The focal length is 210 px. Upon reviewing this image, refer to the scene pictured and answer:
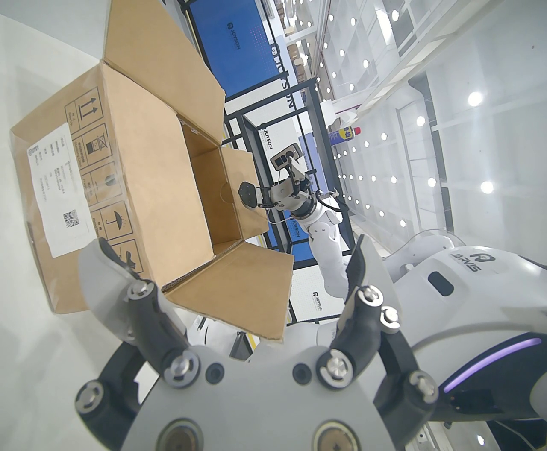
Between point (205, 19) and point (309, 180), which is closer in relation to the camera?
point (309, 180)

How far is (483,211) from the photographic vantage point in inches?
142.80

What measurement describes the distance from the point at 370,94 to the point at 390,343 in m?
5.851

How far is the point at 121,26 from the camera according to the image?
0.617 feet

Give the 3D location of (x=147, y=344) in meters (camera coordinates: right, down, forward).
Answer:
(-0.035, 0.036, 0.062)

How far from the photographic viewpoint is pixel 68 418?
0.682ft

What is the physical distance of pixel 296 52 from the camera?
419.5 centimetres

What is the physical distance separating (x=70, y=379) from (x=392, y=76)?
5758mm

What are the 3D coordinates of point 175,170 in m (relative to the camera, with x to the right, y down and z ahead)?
(-0.108, -0.075, 0.256)

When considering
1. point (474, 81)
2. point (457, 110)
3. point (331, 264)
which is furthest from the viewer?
point (457, 110)

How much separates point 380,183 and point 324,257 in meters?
6.436

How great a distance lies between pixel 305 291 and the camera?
3.562 m

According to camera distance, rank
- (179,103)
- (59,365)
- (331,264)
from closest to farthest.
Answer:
(59,365) < (179,103) < (331,264)

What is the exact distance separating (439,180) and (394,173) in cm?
116.5

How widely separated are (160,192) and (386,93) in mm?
6129

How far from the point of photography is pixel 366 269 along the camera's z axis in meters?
0.099

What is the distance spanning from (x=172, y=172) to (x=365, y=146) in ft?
22.772

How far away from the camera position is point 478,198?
12.003ft

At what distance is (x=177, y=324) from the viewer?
0.076 m

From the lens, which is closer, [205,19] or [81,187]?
[81,187]

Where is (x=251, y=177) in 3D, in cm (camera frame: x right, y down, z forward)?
(-2.7, -14.9, 58.7)

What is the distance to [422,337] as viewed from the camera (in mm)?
313
